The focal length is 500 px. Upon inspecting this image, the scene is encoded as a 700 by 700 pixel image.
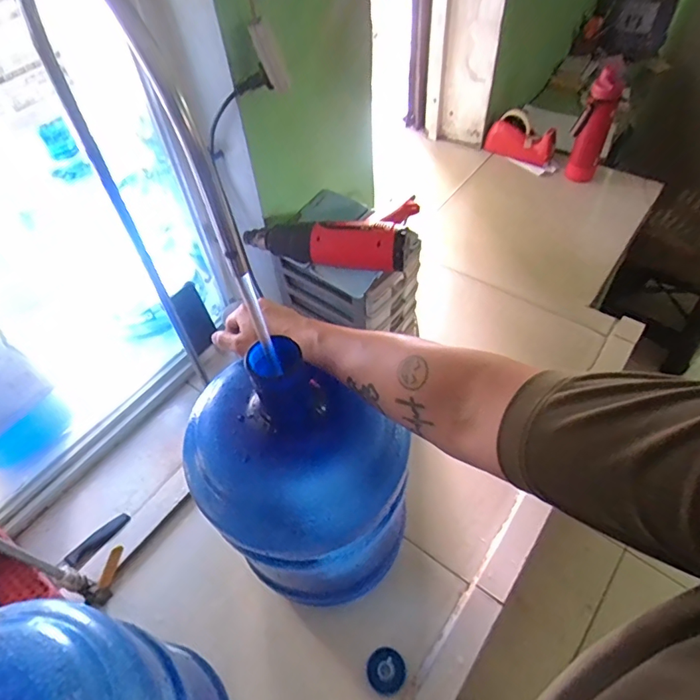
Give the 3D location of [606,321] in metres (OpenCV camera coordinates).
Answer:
(0.563, -0.063, 1.086)

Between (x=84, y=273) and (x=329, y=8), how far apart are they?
642 mm

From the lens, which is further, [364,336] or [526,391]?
[364,336]

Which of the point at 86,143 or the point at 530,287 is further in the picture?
the point at 530,287

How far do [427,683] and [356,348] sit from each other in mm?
537

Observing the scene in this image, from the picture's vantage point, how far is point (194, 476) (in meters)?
0.526

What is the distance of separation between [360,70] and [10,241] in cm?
68.5

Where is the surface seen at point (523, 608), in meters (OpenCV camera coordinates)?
(0.481, 0.716, 1.371)

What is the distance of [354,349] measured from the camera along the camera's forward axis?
1.500 feet

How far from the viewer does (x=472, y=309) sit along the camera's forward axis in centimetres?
120.1

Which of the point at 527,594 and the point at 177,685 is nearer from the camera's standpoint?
the point at 177,685

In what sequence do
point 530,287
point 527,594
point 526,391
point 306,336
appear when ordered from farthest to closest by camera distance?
point 527,594, point 530,287, point 306,336, point 526,391

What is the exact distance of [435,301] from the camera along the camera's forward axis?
1.255 meters

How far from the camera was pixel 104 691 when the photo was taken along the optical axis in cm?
41.4

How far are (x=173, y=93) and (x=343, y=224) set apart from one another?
1.024ft

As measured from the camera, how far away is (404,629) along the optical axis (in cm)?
77.7

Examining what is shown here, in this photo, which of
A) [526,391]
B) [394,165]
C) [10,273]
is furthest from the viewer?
[394,165]

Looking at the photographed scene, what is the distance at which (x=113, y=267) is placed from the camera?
0.974 meters

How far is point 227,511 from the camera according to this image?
0.501 m

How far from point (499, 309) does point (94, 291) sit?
0.880 m

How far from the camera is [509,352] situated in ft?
3.923

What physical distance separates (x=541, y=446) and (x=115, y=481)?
84.1 cm

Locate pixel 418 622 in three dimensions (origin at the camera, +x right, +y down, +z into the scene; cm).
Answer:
(10.8, 42.9, 77.9)
